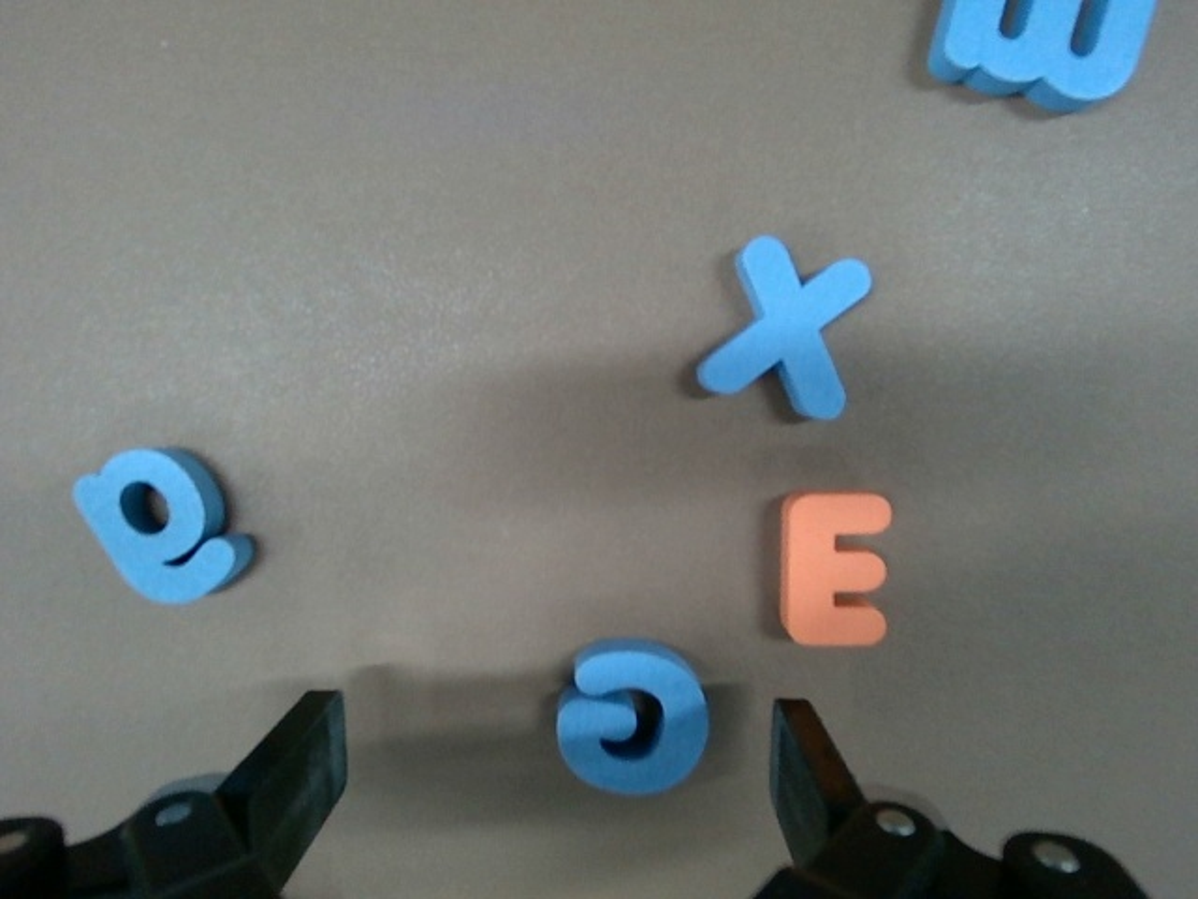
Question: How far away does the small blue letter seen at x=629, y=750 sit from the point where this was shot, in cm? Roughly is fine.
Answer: approximately 16 cm

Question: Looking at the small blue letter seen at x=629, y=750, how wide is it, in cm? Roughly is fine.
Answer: approximately 3 cm

